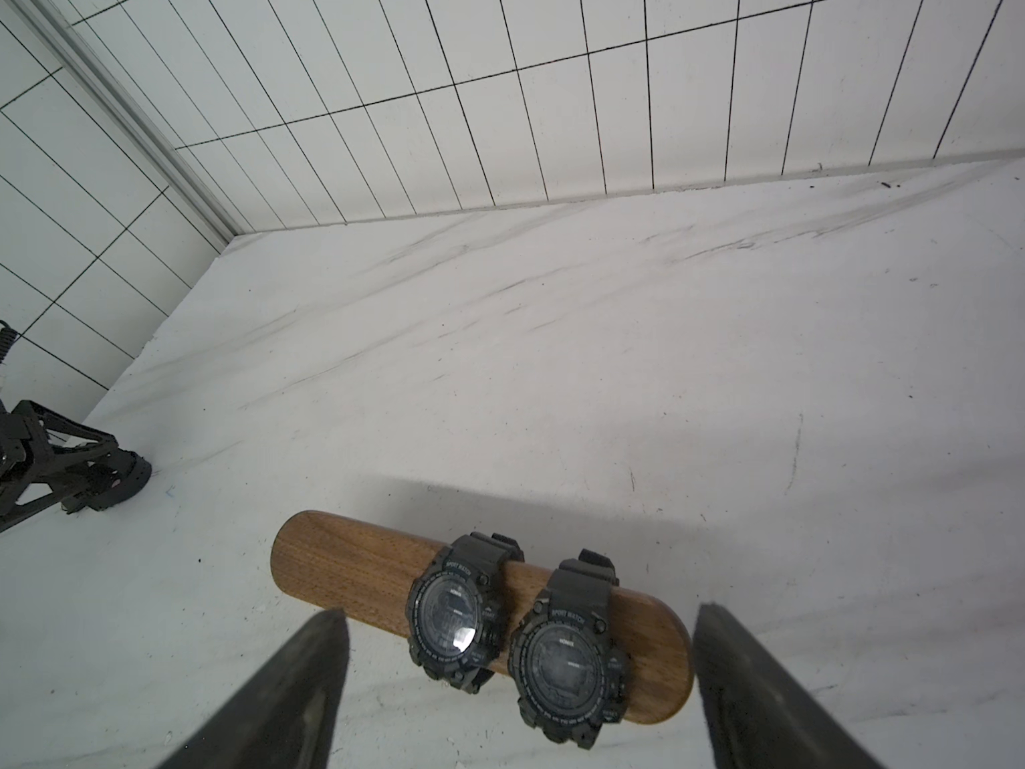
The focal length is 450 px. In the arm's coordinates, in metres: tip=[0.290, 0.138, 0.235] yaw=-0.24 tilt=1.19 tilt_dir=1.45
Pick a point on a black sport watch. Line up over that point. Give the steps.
Black sport watch: at (567, 667)
Going straight down, the gripper lands at: (599, 712)
Error right in the picture ≈ -0.012 m
Error up in the picture ≈ 0.015 m
Picture right, in the arm's axes = (cos(yaw), sin(yaw)) = (cos(-0.24), sin(-0.24)) = (0.971, -0.238)
Picture up, in the arm's axes = (-sin(yaw), cos(yaw)) = (0.238, 0.971)
Move = error right × picture right + error up × picture up = -0.012 × (0.971, -0.238) + 0.015 × (0.238, 0.971) = (-0.008, 0.017) m
Target = tip + move = (0.290, 0.138) + (-0.008, 0.017) = (0.282, 0.155) m
Length of the move = √((-0.008)² + 0.017²) = 0.019 m
Already lined up (within 0.02 m)? 0.019 < 0.02, so yes
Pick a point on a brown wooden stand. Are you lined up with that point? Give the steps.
Brown wooden stand: at (345, 564)
Going straight down, the gripper lands at: (599, 712)
Error right in the picture ≈ -0.147 m
Error up in the picture ≈ 0.072 m
Picture right, in the arm's axes = (cos(yaw), sin(yaw)) = (cos(-0.24), sin(-0.24)) = (0.971, -0.238)
Picture up, in the arm's axes = (-sin(yaw), cos(yaw)) = (0.238, 0.971)
Move = error right × picture right + error up × picture up = -0.147 × (0.971, -0.238) + 0.072 × (0.238, 0.971) = (-0.126, 0.105) m
Target = tip + move = (0.290, 0.138) + (-0.126, 0.105) = (0.164, 0.243) m
Length of the move = √((-0.126)² + 0.105²) = 0.164 m
Lined up (within 0.02 m)? 0.164 ≥ 0.02, so no
